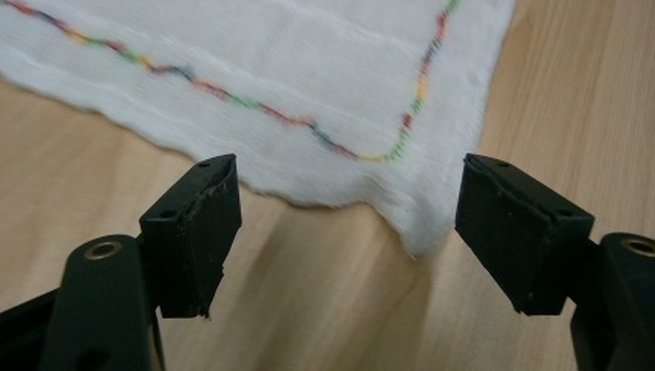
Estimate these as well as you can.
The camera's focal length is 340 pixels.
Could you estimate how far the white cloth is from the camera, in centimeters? about 16 cm
